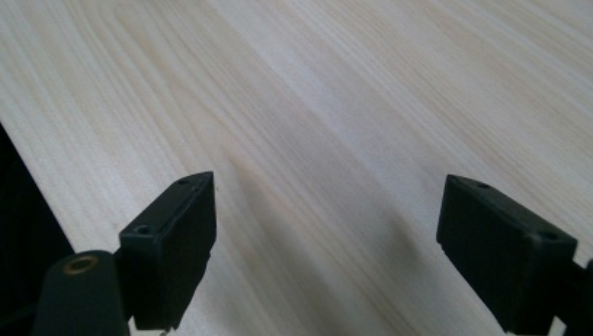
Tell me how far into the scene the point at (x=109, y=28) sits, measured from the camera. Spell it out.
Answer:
One hundred fifty-one millimetres
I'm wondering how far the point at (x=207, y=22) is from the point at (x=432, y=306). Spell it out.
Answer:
One hundred fifty-six millimetres
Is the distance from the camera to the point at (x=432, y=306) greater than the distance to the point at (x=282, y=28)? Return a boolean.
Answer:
False
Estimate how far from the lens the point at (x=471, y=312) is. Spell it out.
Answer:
One hundred fourteen millimetres
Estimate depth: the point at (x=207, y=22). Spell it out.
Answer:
One hundred fifty-one millimetres
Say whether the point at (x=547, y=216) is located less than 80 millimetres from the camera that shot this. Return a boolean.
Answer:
False
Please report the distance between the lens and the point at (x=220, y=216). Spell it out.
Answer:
One hundred twenty-four millimetres
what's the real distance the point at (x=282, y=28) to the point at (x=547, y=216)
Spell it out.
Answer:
One hundred thirty-seven millimetres
